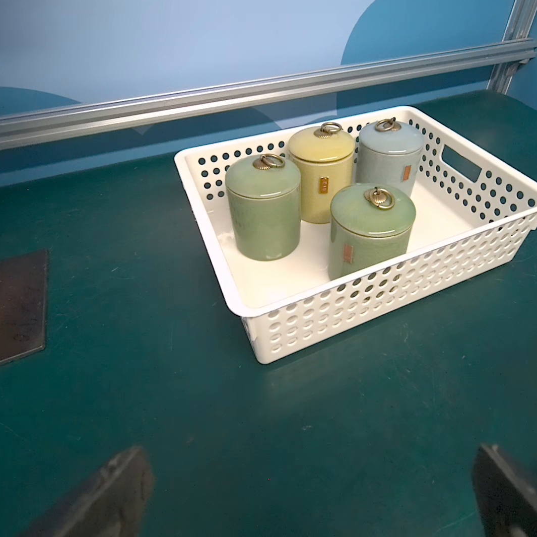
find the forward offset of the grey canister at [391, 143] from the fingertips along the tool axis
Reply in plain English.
Projected onto the approach axis, the distance from the fingertips to the grey canister at [391, 143] comes to 350 mm.
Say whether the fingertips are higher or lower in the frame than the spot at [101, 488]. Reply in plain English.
In the frame, the fingertips appear higher than the spot at [101, 488].
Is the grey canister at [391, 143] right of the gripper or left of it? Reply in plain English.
Relative to my fingers, the grey canister at [391, 143] is on my right.
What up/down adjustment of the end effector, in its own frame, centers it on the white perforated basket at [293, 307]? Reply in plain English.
The TCP, moving up or down in the gripper frame to center on the white perforated basket at [293, 307], needs to go 56 mm down.
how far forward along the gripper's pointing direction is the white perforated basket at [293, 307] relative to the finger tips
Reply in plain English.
Projected onto the approach axis, the distance from the fingertips to the white perforated basket at [293, 307] comes to 150 mm.
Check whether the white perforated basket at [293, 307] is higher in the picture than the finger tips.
Yes.
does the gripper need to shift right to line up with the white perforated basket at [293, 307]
no
